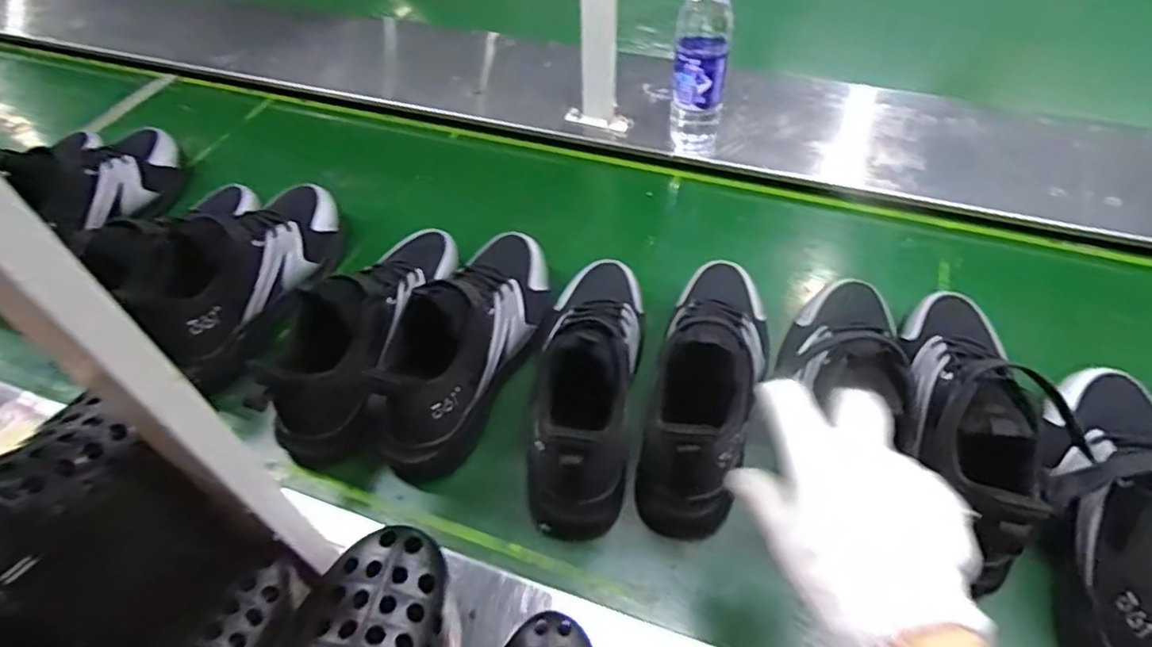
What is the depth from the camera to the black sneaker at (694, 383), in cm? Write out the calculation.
Edge pixels: (738, 264), (669, 536)
True size across the line of sight ≈ 24.9 cm
Size in the image = √((738 - 669)² + (536 - 264)²) = 281 px
Focal length ≈ 620 px
Depth = focal length × true size / size in the image = 620 × 24.9 / 281 = 54.9 cm
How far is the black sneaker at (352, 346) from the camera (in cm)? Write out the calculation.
Edge pixels: (429, 228), (303, 466)
True size across the line of sight ≈ 26.4 cm
Size in the image = √((429 - 303)² + (466 - 228)²) = 269 px
Depth = focal length × true size / size in the image = 620 × 26.4 / 269 = 60.8 cm
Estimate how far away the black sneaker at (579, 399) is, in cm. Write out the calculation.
Edge pixels: (598, 260), (566, 541)
True size across the line of sight ≈ 25.9 cm
Size in the image = √((598 - 566)² + (541 - 260)²) = 283 px
Depth = focal length × true size / size in the image = 620 × 25.9 / 283 = 56.7 cm
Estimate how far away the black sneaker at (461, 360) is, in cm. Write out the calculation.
Edge pixels: (529, 235), (395, 473)
True size across the line of sight ≈ 26.6 cm
Size in the image = √((529 - 395)² + (473 - 235)²) = 273 px
Depth = focal length × true size / size in the image = 620 × 26.6 / 273 = 60.4 cm
